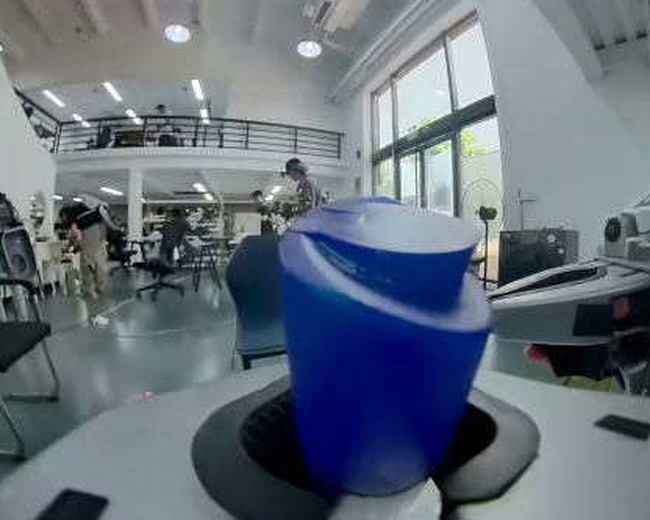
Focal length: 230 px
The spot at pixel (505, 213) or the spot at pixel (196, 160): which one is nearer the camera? the spot at pixel (505, 213)
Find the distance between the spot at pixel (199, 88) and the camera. 5.04 m
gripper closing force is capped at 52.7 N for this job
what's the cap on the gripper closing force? 52.7 N
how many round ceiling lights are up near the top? two
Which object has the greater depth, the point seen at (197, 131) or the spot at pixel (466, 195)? the point seen at (197, 131)
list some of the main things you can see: blue cup, chairs, standing fan, windows, railing, people
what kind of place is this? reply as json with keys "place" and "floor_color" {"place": "large indoor workshop or office space", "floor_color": "grey"}
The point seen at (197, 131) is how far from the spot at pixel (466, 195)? 6.13 m
